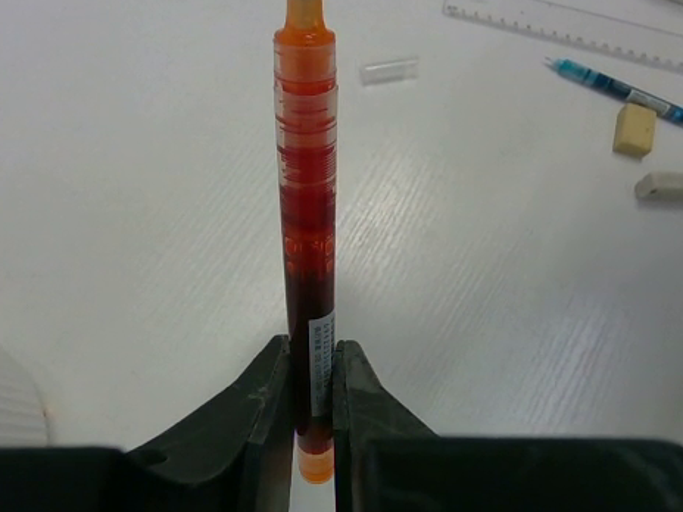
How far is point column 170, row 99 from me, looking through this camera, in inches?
about 14.7 in
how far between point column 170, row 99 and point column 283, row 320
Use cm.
about 16.3 cm
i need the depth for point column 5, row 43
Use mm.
about 374 mm
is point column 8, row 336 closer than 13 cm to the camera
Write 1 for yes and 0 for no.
0
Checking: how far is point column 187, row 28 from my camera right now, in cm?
about 39.3 cm
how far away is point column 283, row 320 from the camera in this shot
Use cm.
about 33.3 cm
